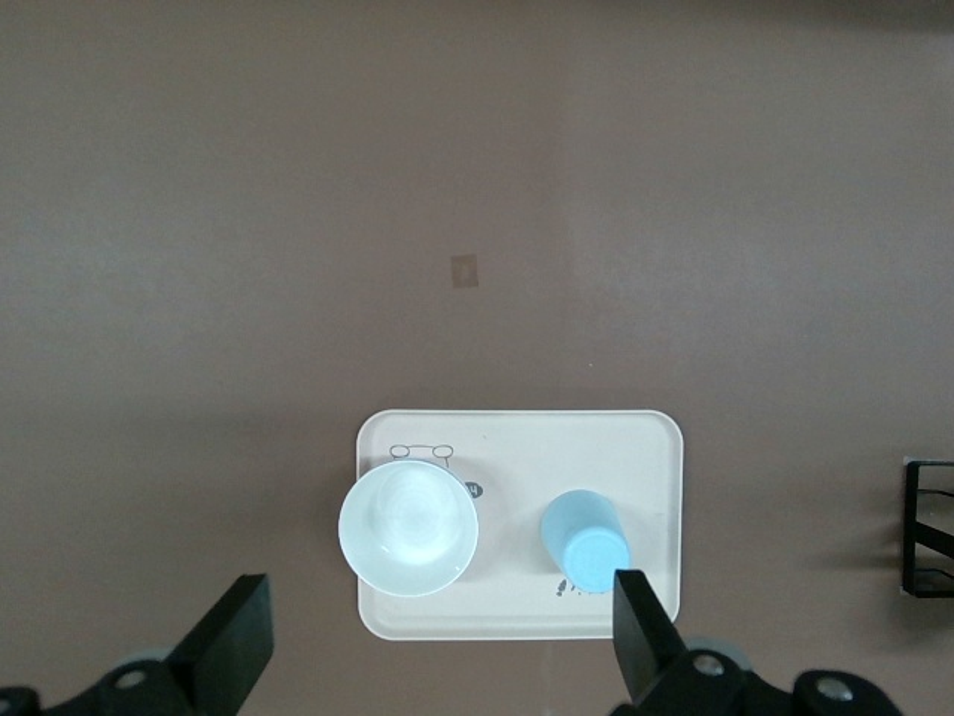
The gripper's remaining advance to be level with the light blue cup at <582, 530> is 29.7 cm.
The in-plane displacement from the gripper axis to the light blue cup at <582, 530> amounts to 9.1 cm to the right and 9.9 cm down.
